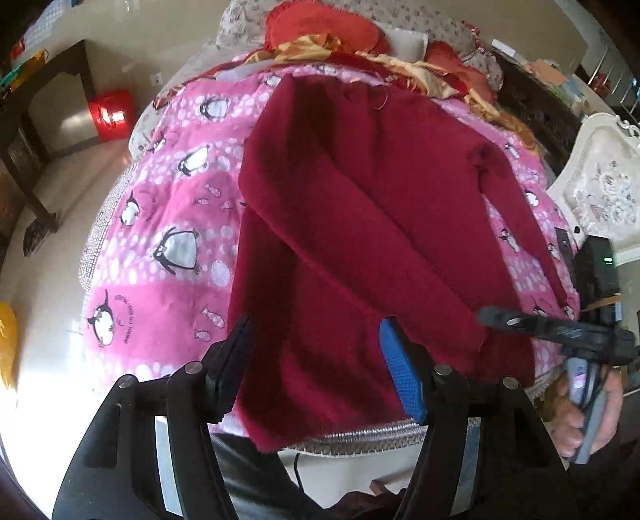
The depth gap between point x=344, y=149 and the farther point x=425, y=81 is eight centimetres.
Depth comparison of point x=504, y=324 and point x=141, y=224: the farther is point x=141, y=224.
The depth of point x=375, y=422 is sixteen centimetres.
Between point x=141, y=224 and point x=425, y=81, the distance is fifty-nine centimetres.
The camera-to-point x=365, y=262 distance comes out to twenty-four centimetres.
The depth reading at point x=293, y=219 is twenty-four centimetres.
